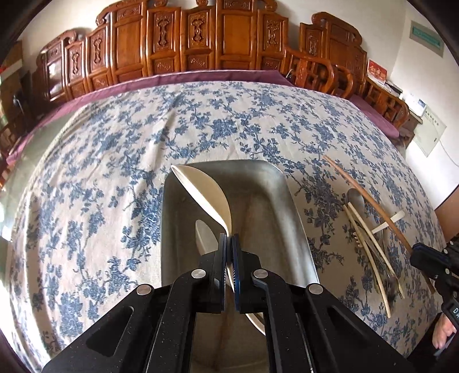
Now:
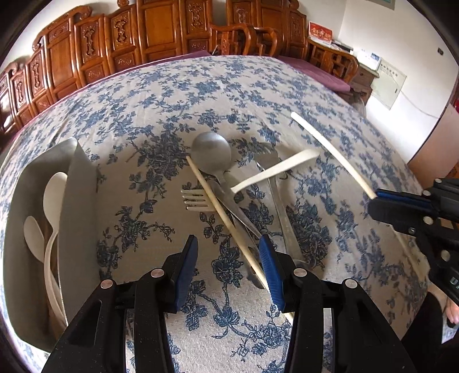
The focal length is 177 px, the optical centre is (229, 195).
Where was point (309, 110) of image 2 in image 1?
[389, 171]
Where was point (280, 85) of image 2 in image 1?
[368, 141]
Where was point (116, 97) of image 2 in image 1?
[238, 111]
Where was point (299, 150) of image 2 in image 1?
[389, 208]
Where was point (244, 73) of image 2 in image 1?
[341, 121]
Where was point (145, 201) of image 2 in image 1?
[322, 235]
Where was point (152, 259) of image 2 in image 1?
[333, 278]
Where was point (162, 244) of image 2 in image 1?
[338, 267]
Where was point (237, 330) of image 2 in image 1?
[368, 317]
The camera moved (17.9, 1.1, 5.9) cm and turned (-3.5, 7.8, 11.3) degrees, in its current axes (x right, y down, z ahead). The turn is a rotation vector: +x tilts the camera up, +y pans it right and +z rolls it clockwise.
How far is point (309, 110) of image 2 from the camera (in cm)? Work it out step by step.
Match in image 1: (389, 171)
Lens distortion: too large to triangulate
Estimated depth ≈ 28.1 cm
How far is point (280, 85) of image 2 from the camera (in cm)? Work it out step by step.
Match in image 1: (368, 141)
Lens distortion: too large to triangulate
Estimated depth ≈ 33.6 cm
